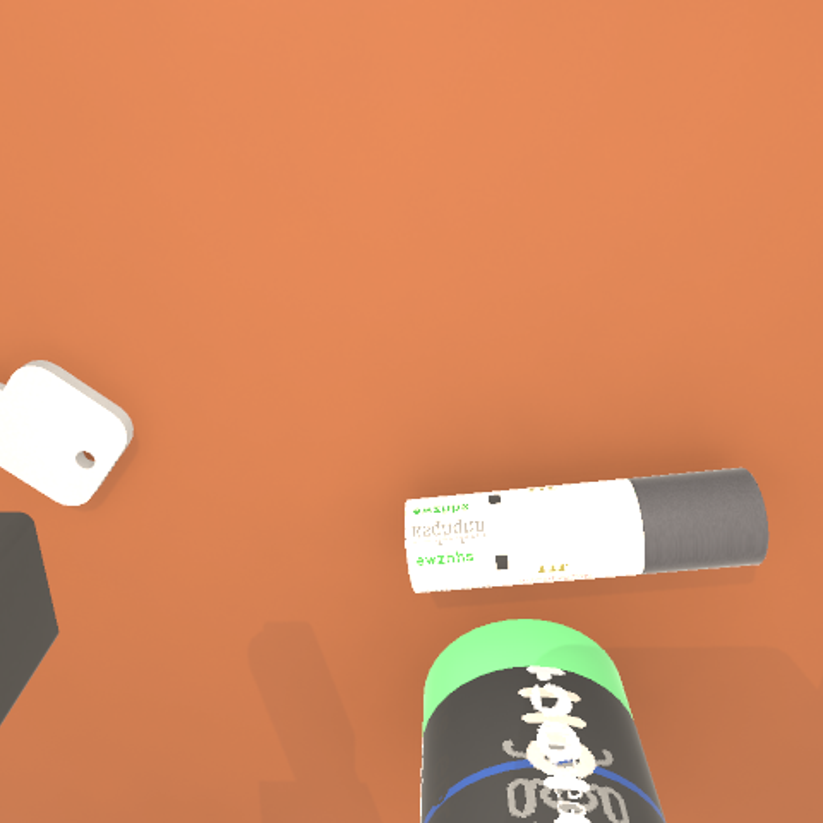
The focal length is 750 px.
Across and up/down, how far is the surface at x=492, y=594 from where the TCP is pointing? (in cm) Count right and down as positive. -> +0.9, +5.0
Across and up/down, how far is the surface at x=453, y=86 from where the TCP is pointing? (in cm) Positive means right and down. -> -0.3, -5.1
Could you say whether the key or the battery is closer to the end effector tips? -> battery
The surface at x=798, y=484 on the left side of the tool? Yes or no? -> no
